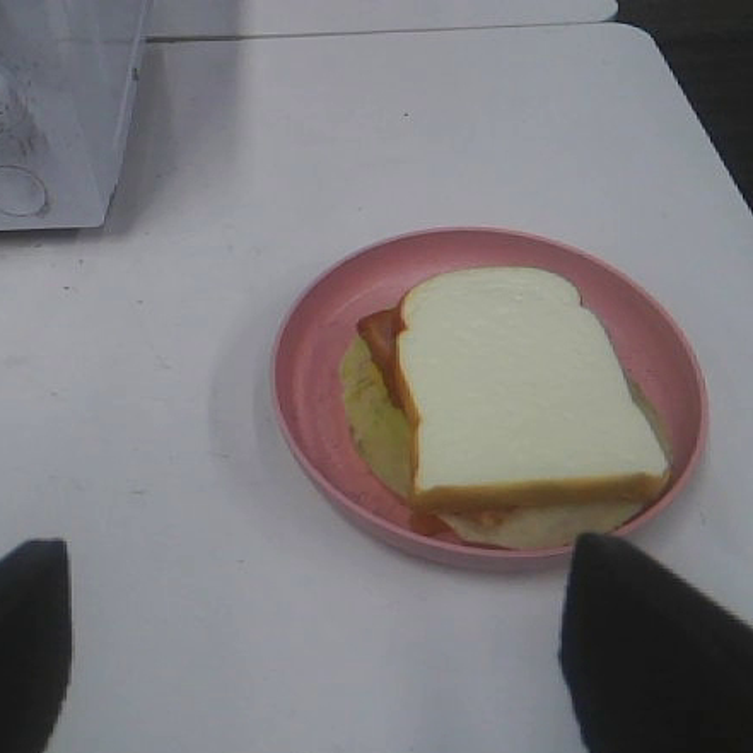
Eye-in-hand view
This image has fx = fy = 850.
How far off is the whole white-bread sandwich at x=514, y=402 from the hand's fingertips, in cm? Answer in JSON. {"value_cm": 28.0}
